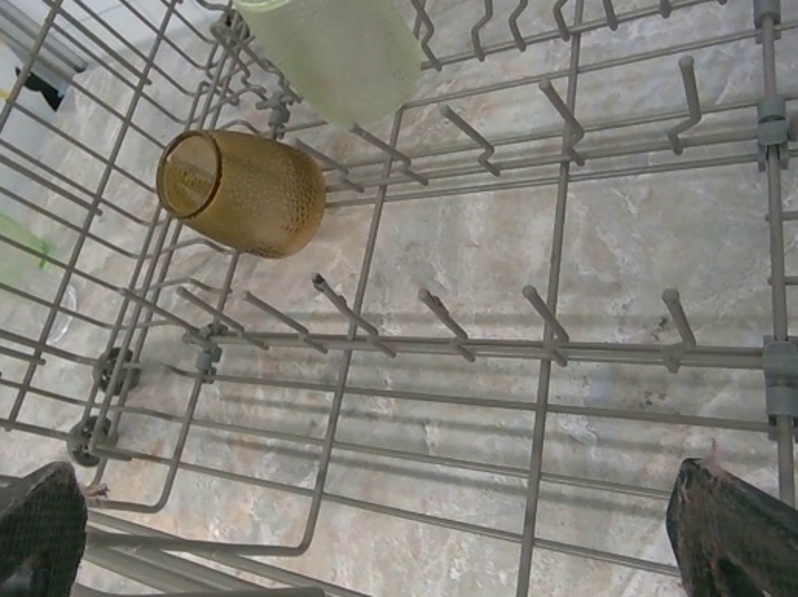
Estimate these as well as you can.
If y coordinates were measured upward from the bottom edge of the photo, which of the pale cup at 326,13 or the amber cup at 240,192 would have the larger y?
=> the pale cup
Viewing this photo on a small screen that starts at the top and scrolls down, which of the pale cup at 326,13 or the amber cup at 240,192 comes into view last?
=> the amber cup
